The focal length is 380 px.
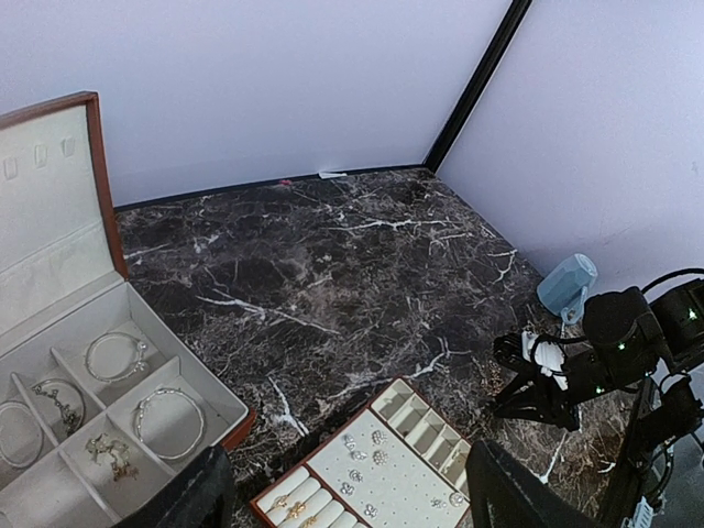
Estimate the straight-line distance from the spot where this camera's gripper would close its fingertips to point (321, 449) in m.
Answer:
0.243

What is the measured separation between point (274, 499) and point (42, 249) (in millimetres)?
278

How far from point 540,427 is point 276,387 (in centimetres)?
36.0

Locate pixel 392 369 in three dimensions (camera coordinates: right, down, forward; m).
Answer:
(0.058, 0.121, 0.428)

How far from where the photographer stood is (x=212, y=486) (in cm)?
7.4

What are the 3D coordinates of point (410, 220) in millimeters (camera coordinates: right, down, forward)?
(124, -82, 677)

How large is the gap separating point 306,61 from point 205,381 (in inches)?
17.88

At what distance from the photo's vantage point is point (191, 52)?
38.4 centimetres

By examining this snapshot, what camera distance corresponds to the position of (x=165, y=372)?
29.8 cm

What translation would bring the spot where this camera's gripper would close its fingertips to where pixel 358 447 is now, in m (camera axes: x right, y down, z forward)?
(0.012, 0.113, 0.229)

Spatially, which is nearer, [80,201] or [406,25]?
[80,201]

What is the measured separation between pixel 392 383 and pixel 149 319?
25.2cm

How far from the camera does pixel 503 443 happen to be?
40.0 cm

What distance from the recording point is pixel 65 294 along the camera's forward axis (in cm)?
27.1

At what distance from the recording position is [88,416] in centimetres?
26.1

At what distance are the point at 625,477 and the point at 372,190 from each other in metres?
0.680

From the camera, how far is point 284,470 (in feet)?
0.996

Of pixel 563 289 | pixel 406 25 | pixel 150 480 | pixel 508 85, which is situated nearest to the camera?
pixel 150 480

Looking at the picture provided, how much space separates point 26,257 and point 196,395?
192mm

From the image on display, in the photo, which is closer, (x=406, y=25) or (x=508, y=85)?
(x=406, y=25)

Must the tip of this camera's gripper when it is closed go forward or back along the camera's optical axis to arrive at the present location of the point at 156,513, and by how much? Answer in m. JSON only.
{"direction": "back", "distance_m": 0.035}

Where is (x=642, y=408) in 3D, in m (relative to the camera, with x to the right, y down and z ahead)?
(0.594, 0.282, 0.544)

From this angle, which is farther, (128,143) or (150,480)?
(128,143)

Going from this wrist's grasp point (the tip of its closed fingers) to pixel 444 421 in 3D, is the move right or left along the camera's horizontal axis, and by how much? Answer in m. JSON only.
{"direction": "right", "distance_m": 0.108}

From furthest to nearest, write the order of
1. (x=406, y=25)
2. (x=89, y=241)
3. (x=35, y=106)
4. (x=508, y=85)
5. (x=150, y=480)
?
(x=508, y=85), (x=406, y=25), (x=89, y=241), (x=150, y=480), (x=35, y=106)

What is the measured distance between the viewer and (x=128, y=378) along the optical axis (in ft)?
0.987

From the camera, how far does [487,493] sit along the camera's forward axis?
0.240ft
